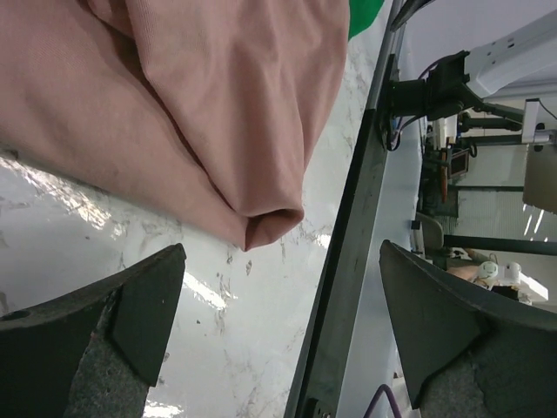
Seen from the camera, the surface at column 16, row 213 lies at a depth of 11.7 cm.
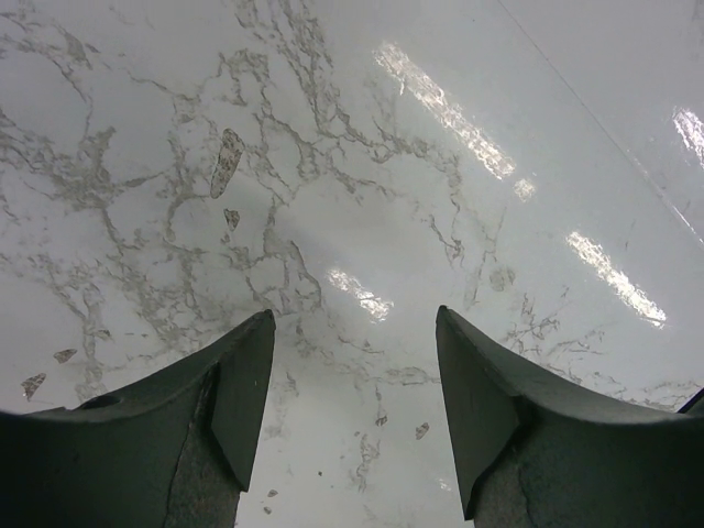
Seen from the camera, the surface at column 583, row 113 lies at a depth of 18.5 cm.
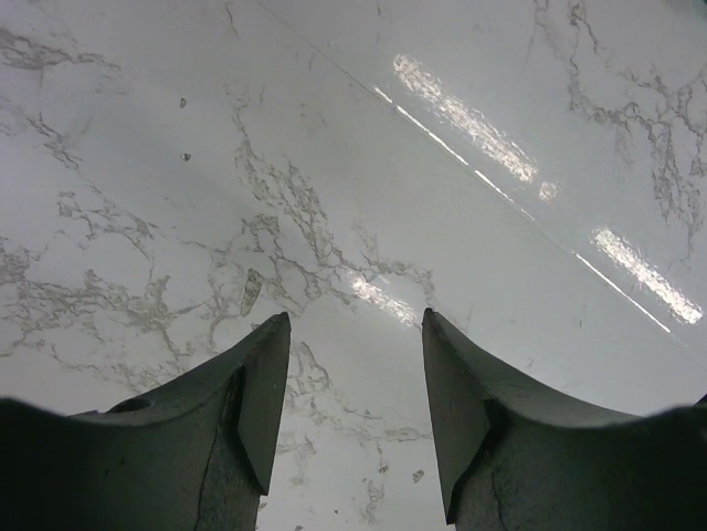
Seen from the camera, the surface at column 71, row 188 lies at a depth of 19.1 cm.
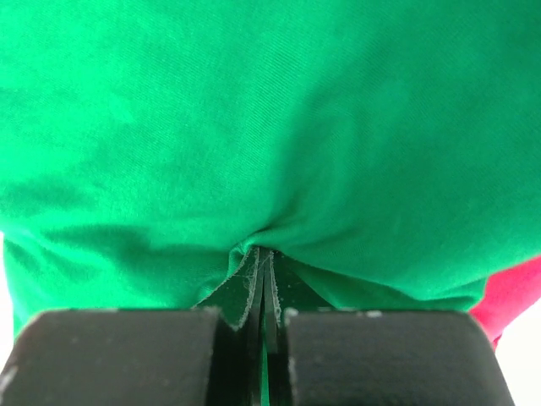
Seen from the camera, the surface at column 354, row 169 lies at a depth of 11.6 cm.
